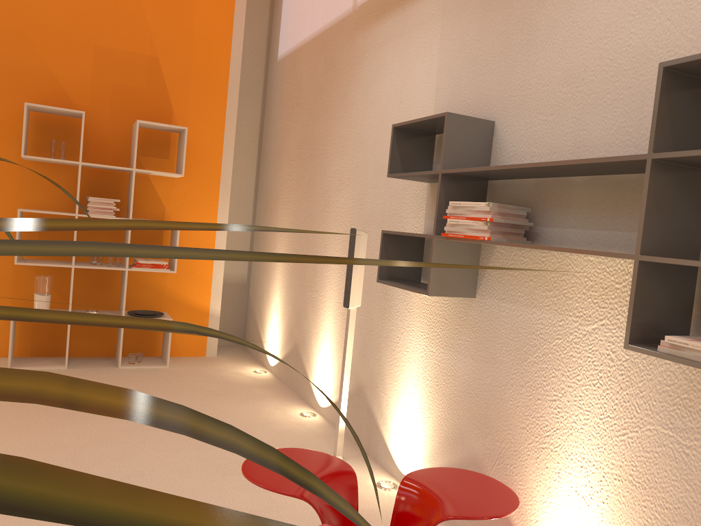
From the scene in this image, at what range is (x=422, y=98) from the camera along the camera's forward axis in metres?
3.25

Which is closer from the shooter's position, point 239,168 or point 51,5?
point 51,5

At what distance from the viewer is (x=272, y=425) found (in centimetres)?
391

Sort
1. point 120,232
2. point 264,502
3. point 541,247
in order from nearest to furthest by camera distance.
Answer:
point 541,247 → point 264,502 → point 120,232

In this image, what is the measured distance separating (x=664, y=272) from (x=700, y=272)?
0.14 metres

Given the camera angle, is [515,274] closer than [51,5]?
Yes

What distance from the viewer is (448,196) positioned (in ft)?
8.58

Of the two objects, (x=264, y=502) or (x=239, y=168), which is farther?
(x=239, y=168)

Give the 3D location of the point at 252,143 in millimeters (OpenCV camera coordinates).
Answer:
(-989, -1202, 6110)

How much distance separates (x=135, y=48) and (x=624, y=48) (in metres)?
4.24

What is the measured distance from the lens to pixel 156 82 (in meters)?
5.21

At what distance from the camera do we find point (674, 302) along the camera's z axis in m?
1.75

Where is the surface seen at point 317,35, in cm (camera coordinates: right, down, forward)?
(-25, -177, 474)

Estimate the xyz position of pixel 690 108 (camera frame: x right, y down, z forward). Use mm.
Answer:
(952, -433, 1701)

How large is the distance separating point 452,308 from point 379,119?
1.39m

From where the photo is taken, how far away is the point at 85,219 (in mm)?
441

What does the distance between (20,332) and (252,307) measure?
1982mm

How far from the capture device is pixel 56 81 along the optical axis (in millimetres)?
4886

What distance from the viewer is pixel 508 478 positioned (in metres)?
2.46

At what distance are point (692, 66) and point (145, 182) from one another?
4.52 m

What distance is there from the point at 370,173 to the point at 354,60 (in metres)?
0.87

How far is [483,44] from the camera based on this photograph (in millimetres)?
2793

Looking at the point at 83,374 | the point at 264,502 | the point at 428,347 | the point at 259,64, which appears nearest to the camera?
the point at 264,502
